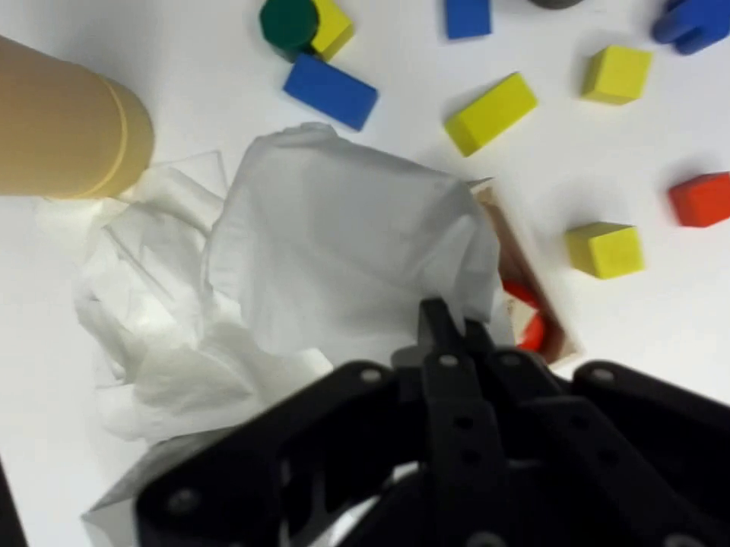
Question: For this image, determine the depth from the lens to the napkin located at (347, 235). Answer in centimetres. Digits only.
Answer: 16.9

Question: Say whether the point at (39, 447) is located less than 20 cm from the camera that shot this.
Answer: No.

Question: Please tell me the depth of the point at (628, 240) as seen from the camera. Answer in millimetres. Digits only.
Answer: 368

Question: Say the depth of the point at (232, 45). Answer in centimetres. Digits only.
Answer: 41.2

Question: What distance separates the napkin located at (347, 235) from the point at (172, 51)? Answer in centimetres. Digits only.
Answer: 32.4

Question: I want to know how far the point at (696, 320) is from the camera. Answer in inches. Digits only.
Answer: 16.5

